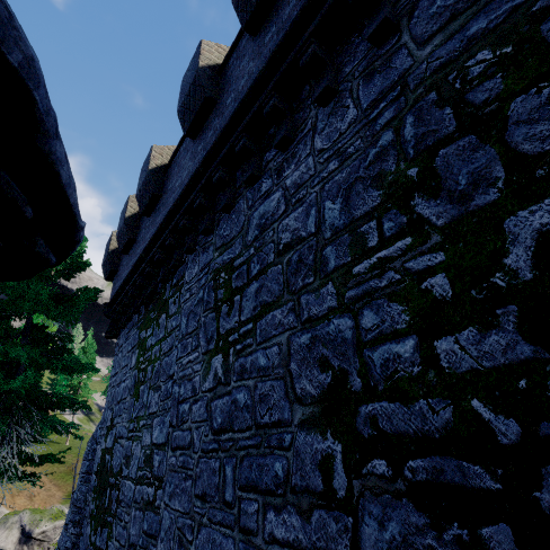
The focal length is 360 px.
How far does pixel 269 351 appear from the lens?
185 inches

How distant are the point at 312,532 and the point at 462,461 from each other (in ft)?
5.84

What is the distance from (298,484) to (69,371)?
48.4 ft

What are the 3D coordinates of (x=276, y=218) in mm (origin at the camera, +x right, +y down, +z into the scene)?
(36, -860, 5273)

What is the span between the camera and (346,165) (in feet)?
13.3

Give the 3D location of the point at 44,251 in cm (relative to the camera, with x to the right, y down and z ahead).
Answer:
(-397, -44, 648)

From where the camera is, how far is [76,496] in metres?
13.4

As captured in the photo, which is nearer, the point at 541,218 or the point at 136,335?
the point at 541,218

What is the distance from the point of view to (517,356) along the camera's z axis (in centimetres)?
218

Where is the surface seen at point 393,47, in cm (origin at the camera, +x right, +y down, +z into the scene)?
(131, -250, 370)

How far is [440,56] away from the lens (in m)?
3.12

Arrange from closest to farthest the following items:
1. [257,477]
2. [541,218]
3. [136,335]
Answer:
[541,218], [257,477], [136,335]

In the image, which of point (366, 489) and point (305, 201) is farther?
point (305, 201)

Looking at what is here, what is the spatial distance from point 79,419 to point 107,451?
69.5m

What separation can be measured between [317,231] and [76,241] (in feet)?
16.4

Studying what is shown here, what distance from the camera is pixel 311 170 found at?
4687 mm

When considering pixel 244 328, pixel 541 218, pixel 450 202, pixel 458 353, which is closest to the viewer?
pixel 541 218

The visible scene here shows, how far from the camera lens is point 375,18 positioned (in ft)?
12.6

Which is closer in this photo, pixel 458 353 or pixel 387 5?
pixel 458 353

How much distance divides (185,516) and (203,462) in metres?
0.93

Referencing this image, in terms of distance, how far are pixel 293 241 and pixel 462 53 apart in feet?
8.92

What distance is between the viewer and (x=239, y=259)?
6131mm

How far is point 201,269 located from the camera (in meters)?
7.75
